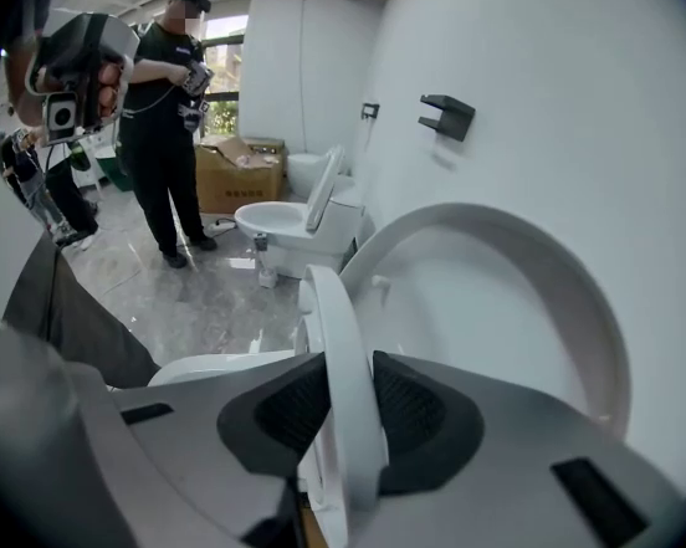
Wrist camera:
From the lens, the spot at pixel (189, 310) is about 0.95 m away.
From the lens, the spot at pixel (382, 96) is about 0.98 m away.
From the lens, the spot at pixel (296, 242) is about 0.99 m away.
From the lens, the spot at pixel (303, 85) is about 1.53 m away.
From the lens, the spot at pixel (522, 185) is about 0.24 m away.
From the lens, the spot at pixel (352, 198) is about 0.85 m away.
